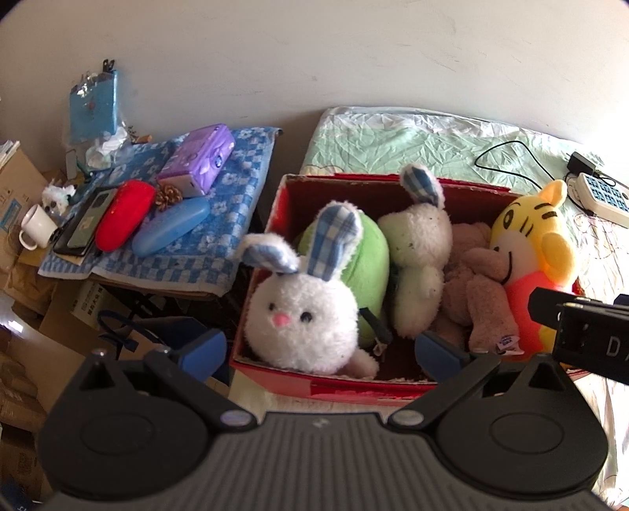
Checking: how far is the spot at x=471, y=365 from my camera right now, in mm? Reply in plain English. From the lens, the spot at x=471, y=365 is about 81 mm away.
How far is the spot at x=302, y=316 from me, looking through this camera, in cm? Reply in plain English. Seen from the camera, the spot at x=302, y=316 lies at a depth of 17.6 cm.
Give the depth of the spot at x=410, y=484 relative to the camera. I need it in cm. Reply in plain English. The distance between the lens and the spot at x=410, y=484 is 3.9 cm.
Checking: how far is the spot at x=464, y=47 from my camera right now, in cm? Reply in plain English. Along the camera's viewing axis, the spot at x=464, y=47 is 42.1 cm out.
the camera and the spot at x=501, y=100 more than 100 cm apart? nope
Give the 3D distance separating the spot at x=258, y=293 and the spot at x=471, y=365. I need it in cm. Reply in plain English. distance from the spot at x=258, y=293 to the spot at x=471, y=365 is roughly 14.4 cm
